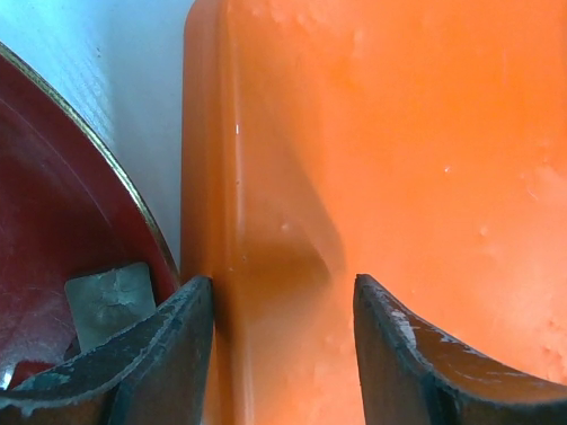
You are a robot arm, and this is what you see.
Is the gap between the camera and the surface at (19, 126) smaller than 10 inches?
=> yep
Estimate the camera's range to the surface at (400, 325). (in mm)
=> ~98 millimeters
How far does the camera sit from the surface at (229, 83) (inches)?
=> ~5.1 inches
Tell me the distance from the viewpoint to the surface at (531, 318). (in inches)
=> ~8.1 inches
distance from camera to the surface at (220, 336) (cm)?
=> ~14.9 centimeters
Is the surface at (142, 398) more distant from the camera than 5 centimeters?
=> yep
